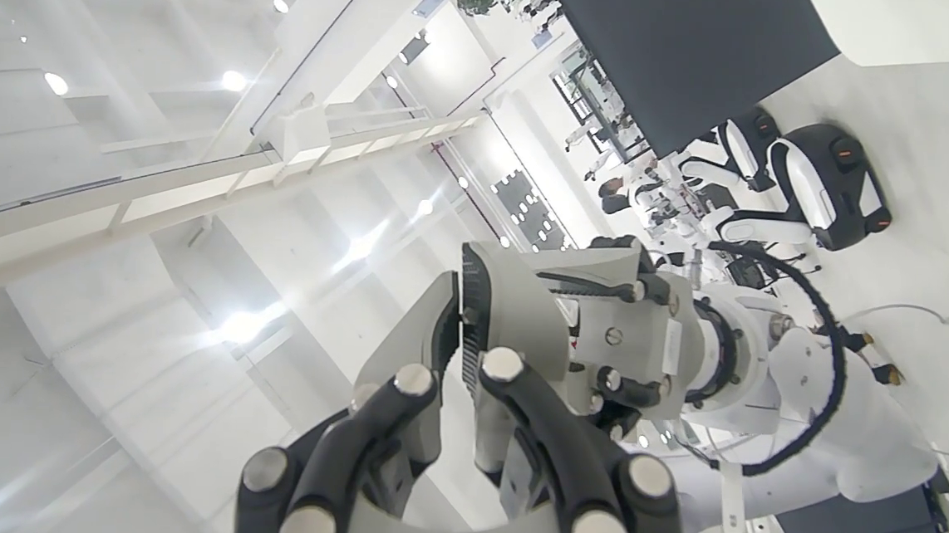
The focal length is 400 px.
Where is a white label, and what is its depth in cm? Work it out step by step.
Location: (671, 359)
Opposite edges: (669, 374), (675, 320)
Apparent size = √((675 - 669)² + (374 - 320)²) = 54 px
Real size ≈ 2.7 cm
Depth = focal length × real size / apparent size = 400 × 2.7 / 54 = 20.0 cm
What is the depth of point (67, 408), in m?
2.500
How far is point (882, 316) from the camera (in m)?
2.652
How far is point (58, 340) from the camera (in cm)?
254.9
